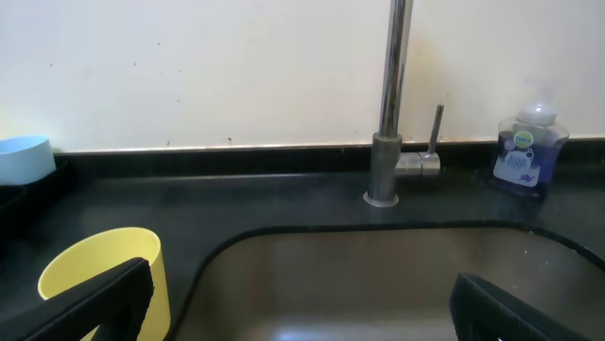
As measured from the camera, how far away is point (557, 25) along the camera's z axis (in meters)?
0.38

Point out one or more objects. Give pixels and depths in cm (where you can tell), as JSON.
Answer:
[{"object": "soap bottle", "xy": [529, 147], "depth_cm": 36.0}, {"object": "yellow cup", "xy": [157, 301]}]

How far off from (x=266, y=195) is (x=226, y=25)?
21.4 centimetres

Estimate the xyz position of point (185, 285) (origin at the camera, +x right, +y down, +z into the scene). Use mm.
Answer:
(-106, 101, 279)

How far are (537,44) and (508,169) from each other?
163 millimetres

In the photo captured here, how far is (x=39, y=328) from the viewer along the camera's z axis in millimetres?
58

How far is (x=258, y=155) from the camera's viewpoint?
426 mm

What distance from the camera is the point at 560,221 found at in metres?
0.34

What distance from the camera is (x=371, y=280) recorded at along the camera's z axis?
361 millimetres

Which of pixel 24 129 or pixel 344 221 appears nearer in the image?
pixel 344 221

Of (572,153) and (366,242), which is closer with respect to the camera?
(366,242)

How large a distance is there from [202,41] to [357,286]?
0.35 metres

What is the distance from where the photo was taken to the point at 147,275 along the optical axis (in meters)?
0.10

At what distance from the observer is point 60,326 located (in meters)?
0.06

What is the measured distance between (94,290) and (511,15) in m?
0.48

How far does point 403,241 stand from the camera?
1.137 ft

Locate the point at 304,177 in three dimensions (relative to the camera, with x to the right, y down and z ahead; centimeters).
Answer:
(0.3, 0.5, 43.2)
